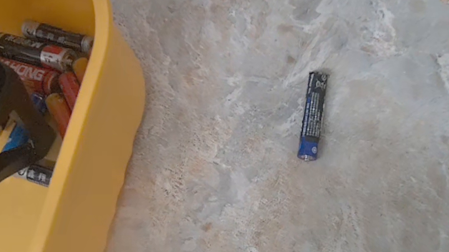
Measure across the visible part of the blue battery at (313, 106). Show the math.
True size ≈ 4.4 cm
Opposite edges: (307, 160), (318, 72)
Apparent size = √((318 − 307)² + (160 − 72)²) = 89 px
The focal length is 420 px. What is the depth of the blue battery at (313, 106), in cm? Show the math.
Distance from the camera = focal length × true size ÷ apparent size = 420 × 4.4 ÷ 89 = 20.8 cm
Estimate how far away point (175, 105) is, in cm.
23.5
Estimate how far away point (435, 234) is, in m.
0.198
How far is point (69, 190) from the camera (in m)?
0.165
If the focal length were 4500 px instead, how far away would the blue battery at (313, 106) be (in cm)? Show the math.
Distance from the camera = focal length × true size ÷ apparent size = 4500 × 4.4 ÷ 89 = 222.5 cm
